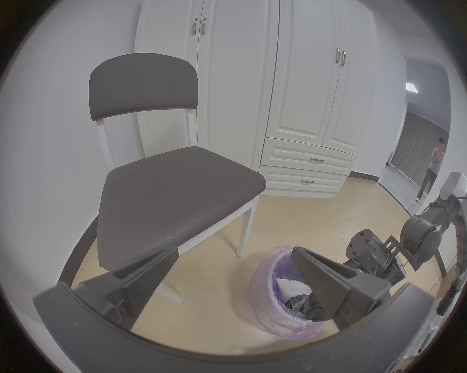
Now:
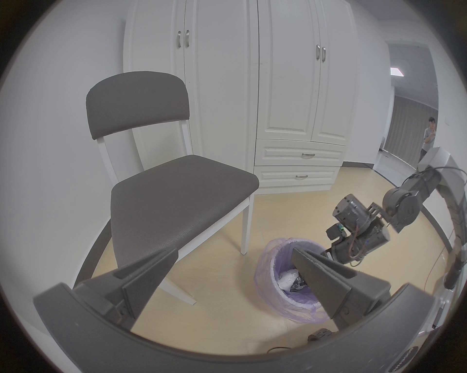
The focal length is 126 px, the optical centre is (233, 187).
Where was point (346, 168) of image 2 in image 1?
[352, 178]
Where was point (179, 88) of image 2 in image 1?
[190, 74]
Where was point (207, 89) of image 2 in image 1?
[219, 80]
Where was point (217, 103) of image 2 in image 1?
[228, 95]
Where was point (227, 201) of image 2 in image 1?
[228, 202]
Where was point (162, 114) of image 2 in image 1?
[168, 100]
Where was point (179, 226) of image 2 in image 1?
[171, 226]
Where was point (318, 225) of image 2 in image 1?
[318, 234]
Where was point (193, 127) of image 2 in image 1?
[200, 118]
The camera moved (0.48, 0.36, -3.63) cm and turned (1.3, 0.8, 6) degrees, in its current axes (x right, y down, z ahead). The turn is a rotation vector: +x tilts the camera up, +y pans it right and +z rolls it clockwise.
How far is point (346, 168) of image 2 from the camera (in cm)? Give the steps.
In image 1: (352, 178)
Lens distortion: too large to triangulate
Depth ~ 149.5 cm
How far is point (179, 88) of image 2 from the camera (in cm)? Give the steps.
In image 1: (190, 74)
Lens distortion: too large to triangulate
Depth ~ 40.2 cm
